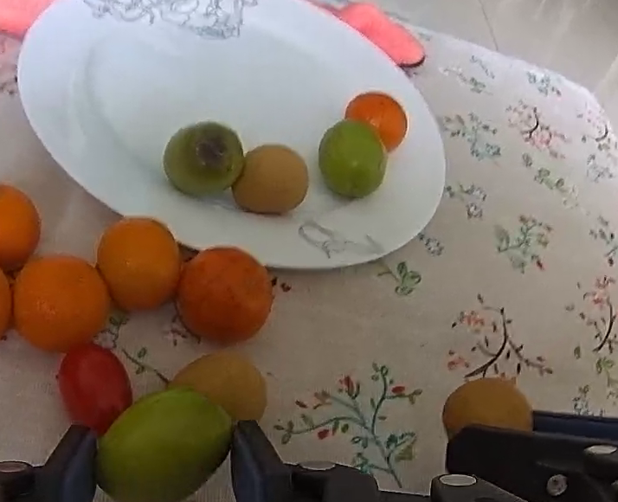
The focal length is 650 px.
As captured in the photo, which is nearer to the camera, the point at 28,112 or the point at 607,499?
the point at 607,499

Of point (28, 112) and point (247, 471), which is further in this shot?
point (28, 112)

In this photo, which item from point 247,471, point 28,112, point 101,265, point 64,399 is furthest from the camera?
point 28,112

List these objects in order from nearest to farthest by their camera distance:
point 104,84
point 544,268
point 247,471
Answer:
point 247,471
point 104,84
point 544,268

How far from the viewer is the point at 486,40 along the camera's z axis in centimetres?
140.1

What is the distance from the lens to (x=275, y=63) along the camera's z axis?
33.3cm

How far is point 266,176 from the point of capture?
247mm

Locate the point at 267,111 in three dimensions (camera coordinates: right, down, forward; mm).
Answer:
(-19, -67, 304)

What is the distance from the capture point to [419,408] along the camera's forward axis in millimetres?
231

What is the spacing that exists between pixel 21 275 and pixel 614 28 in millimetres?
2425

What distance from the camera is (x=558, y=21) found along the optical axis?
1.79 metres

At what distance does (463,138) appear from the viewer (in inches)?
14.87

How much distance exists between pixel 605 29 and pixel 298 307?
7.305ft

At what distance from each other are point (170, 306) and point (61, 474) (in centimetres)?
12.3

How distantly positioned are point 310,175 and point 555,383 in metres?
0.14

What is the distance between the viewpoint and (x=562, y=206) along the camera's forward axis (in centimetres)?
37.1

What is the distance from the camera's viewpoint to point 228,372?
0.19 metres

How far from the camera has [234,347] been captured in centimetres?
21.9

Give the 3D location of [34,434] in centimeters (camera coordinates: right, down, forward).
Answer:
(-8.0, 5.5, 17.4)

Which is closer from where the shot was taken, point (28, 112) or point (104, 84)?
point (28, 112)

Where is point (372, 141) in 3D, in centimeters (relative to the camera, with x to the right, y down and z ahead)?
(2.8, -4.7, 27.6)

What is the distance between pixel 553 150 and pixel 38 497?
1.324 ft

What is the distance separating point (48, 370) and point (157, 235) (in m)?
0.06
